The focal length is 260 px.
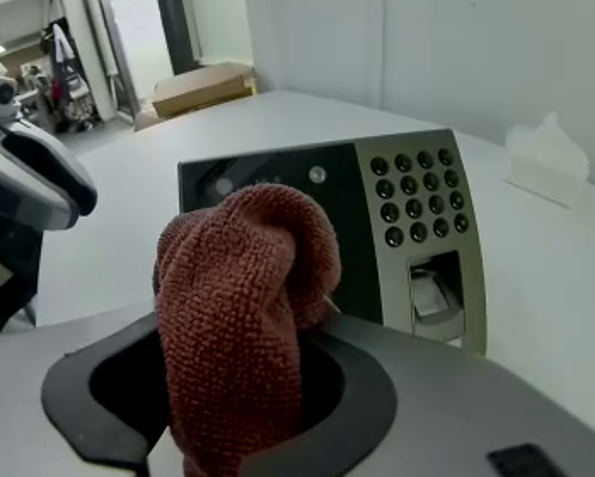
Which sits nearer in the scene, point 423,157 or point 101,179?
point 423,157

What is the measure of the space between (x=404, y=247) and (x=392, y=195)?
2.6 cm

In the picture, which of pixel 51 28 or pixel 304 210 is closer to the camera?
pixel 304 210

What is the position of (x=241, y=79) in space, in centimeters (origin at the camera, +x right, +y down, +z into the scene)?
(-13.2, -41.6, 58.1)

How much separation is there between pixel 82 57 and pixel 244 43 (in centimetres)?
301.2

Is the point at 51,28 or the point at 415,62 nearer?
the point at 415,62

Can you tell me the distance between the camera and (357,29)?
44.1 centimetres

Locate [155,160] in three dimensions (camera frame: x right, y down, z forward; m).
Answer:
(-0.233, -0.124, 0.370)

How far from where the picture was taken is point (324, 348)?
80mm

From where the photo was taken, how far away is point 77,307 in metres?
0.183

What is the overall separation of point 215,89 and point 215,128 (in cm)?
21.1

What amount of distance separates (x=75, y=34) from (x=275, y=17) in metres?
3.544

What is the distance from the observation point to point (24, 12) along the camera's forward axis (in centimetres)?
148.5

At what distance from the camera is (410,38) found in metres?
0.400

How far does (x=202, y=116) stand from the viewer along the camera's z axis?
1.692ft

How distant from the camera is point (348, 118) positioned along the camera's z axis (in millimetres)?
469

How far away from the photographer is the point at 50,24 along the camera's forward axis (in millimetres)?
1489

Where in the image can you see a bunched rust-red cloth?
(237, 302)
